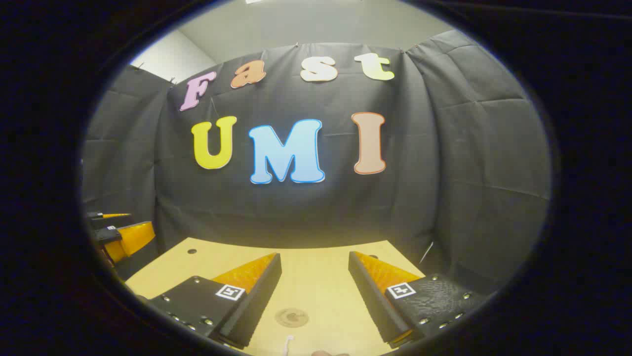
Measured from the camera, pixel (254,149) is 68.5 cm away.
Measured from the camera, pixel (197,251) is 65.1 cm away.
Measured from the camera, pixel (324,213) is 71.3 cm away.
